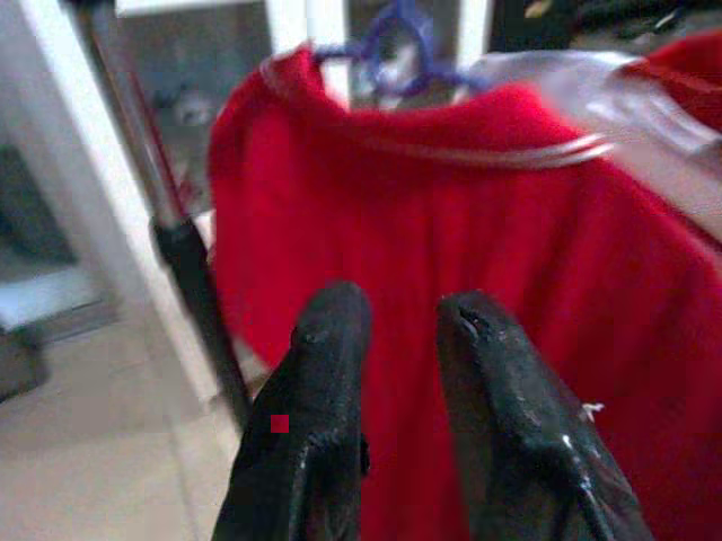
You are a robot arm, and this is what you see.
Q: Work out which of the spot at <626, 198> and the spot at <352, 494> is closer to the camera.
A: The closer one is the spot at <352, 494>.
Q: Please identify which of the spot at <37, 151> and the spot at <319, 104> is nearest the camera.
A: The spot at <319, 104> is in front.
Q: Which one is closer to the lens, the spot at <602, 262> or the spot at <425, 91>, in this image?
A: The spot at <602, 262> is in front.
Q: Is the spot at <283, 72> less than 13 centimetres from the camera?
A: No
